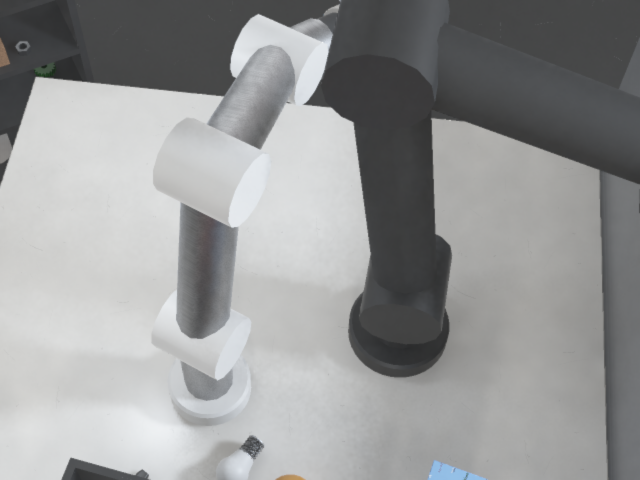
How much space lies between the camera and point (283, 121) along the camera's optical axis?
5.579 ft

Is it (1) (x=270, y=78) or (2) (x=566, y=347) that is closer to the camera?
(1) (x=270, y=78)

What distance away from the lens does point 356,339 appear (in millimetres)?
1465

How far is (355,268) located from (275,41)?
40.5 centimetres

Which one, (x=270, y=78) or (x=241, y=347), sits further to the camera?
(x=241, y=347)

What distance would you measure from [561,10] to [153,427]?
1.695m

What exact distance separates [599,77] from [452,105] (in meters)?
1.654

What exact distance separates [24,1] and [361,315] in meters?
1.016

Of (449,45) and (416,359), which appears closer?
(449,45)

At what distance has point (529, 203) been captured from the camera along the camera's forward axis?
1630mm

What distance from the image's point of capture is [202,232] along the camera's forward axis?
3.712 ft

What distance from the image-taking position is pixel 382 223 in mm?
1206

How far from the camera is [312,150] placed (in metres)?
1.672

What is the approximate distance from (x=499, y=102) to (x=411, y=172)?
0.146m

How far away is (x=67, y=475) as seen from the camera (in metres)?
1.269

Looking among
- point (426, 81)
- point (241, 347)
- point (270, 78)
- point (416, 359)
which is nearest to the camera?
point (426, 81)

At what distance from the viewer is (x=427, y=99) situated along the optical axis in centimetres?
98.1

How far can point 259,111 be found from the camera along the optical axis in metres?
1.172

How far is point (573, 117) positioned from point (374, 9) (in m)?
0.220

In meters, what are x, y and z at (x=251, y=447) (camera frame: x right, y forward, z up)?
(-0.088, 1.386, -0.268)

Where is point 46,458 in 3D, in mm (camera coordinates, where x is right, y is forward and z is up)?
(-358, 1404, -286)

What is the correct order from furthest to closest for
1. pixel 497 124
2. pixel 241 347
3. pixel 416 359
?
pixel 416 359 → pixel 241 347 → pixel 497 124

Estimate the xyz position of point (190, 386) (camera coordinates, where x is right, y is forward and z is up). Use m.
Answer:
(-0.168, 1.395, -0.190)
